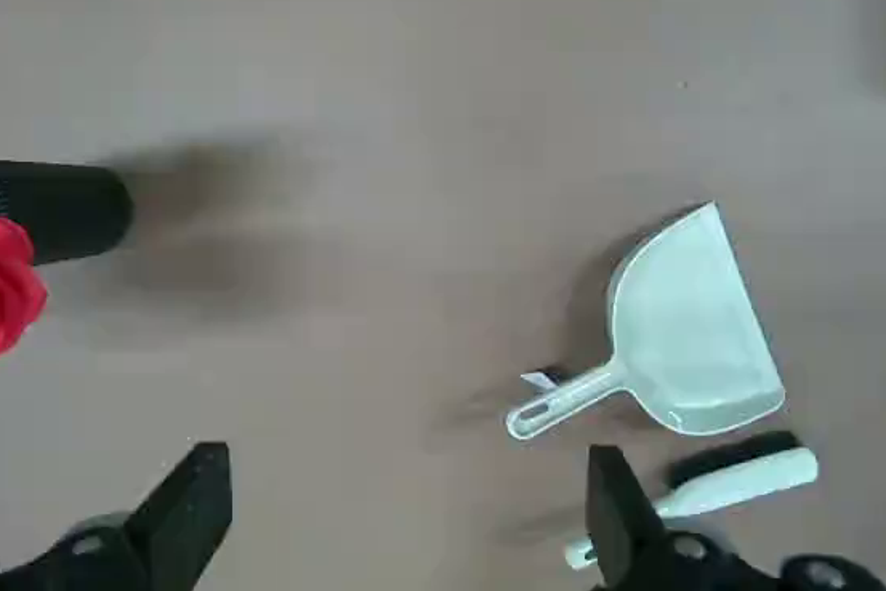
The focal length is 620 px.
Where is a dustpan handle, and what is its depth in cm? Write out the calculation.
Position in the image: (548, 409)
Opposite edges: (508, 431), (621, 370)
Span in the image = √((621 - 508)² + (431 - 370)²) = 128 px
Real span ≈ 13.2 cm
Depth = focal length · real span / span in the image = 620 · 13.2 / 128 = 63.9 cm
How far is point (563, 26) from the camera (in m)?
0.64
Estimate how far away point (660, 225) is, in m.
0.66
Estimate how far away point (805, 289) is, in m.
0.67
